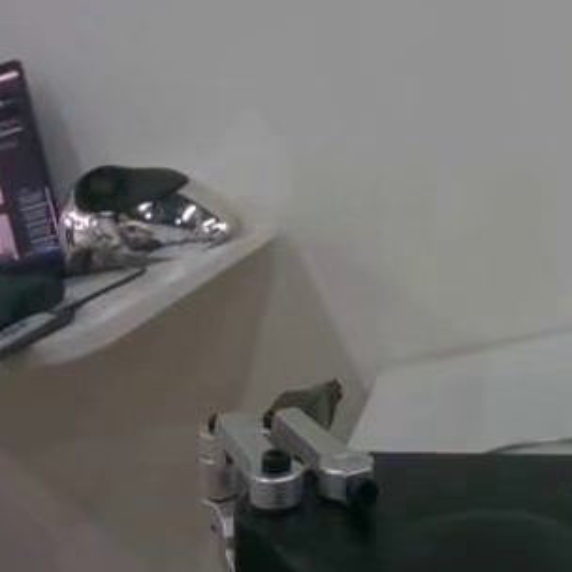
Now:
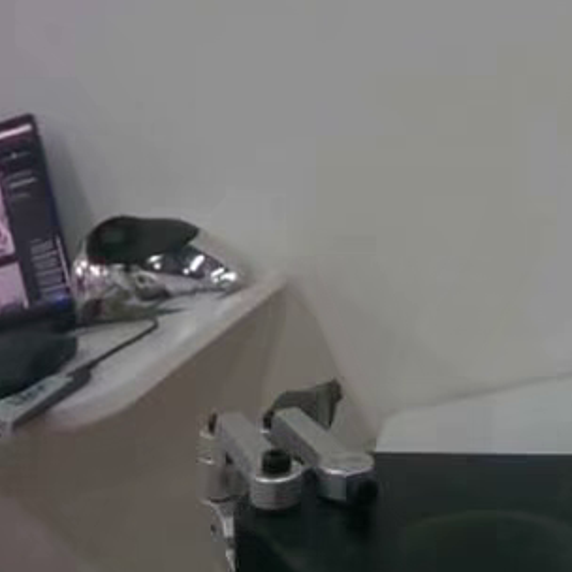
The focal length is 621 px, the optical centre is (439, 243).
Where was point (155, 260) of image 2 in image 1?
[144, 209]
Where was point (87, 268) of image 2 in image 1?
[76, 218]
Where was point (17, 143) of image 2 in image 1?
[3, 91]
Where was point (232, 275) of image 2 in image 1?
[223, 225]
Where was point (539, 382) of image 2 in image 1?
[534, 339]
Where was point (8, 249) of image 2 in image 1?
out of view
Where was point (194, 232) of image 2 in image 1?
[184, 181]
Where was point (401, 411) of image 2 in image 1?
[395, 366]
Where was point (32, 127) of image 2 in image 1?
[19, 73]
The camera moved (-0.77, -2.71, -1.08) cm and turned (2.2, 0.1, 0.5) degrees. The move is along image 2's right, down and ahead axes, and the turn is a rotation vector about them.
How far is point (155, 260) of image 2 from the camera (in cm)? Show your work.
Same point in image 1: (144, 209)
Lens distortion: small
With the camera's turn undone = (144, 209) rotated by (-2.2, -0.1, -0.5) degrees = (143, 235)
Parallax in y = 235 - 260 = -25 px
Pixels from centre = 235 - 243 = -8 px
Depth = (focal length * move down - pixels from centre * move ahead) / parallax = (621 * (-2.71) - (-8) * (-1.08)) / (-25) = (-1682.91 - 8.64) / (-25) = -1691.55 / (-25) = 67.7 cm
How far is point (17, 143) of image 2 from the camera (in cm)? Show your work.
Same point in image 1: (3, 91)
Lens distortion: too large to triangulate
Depth ≈ 73.3 cm
